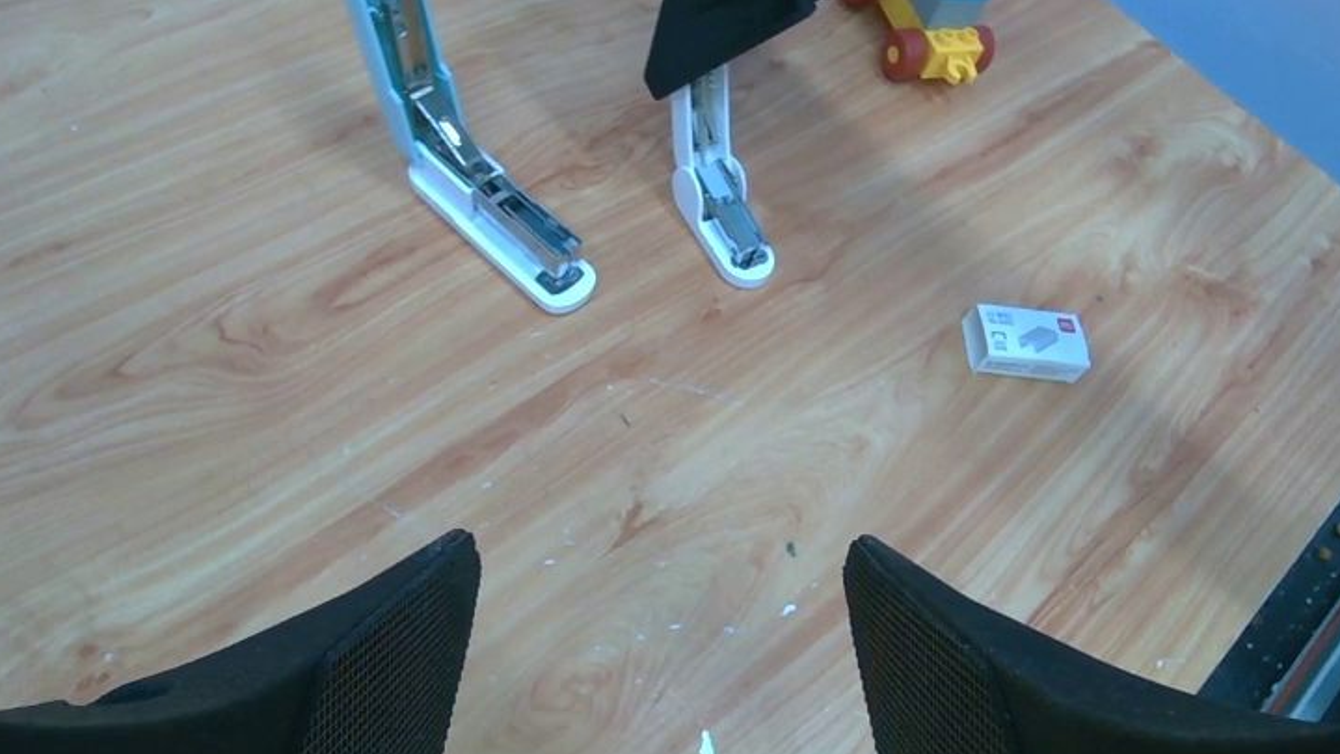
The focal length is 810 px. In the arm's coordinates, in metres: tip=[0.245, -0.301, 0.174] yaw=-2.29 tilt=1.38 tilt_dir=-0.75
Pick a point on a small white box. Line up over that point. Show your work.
Small white box: pixel (1024, 341)
Where the gripper would land: (589, 715)
Gap right in the picture ≈ 0.192 m
Gap up in the picture ≈ 0.177 m
Picture right, in the arm's axes = (cos(yaw), sin(yaw)) = (cos(-2.29), sin(-2.29)) = (-0.659, -0.752)
Picture up, in the arm's axes = (-sin(yaw), cos(yaw)) = (0.752, -0.659)
Move = gap right × picture right + gap up × picture up = 0.192 × (-0.659, -0.752) + 0.177 × (0.752, -0.659) = (0.007, -0.261) m
Target = tip + move = (0.245, -0.301) + (0.007, -0.261) = (0.252, -0.562) m
Length of the move = √(0.007² + (-0.261)²) = 0.261 m
Lined up already (within 0.02 m)? 0.261 ≥ 0.02, so no
